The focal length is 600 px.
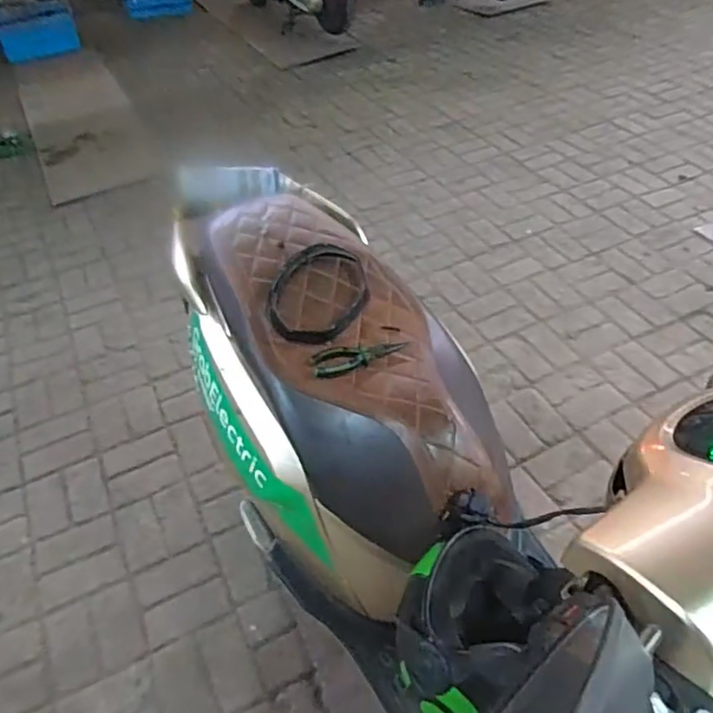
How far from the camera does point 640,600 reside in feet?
1.13

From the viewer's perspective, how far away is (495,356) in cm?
199.5

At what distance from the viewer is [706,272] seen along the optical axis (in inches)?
91.65

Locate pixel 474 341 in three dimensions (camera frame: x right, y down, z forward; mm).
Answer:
(409, -53, 2084)

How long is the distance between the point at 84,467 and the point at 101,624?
517 mm

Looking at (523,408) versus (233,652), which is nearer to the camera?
(233,652)

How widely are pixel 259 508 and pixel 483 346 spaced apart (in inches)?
45.24

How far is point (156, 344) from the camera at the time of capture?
219.3 centimetres

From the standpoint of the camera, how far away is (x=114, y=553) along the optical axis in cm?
158.8

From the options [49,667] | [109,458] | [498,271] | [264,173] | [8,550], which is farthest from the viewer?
[498,271]

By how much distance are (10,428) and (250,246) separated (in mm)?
1384

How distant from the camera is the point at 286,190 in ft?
4.04

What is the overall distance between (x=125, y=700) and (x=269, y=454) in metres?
0.79

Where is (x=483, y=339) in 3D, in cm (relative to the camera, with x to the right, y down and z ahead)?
(44.5, -5.9, 210.0)

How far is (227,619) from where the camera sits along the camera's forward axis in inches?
57.84

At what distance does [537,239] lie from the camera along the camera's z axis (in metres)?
2.41

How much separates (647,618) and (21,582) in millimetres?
1630

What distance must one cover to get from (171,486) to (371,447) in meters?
1.07

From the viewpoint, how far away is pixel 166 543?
5.276 feet

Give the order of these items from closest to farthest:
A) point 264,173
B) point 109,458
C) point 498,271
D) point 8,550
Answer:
point 264,173 < point 8,550 < point 109,458 < point 498,271

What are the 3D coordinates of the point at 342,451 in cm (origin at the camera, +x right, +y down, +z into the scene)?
(-2.2, 14.3, 90.2)

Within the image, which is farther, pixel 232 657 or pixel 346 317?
pixel 232 657

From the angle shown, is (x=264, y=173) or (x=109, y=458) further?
(x=109, y=458)
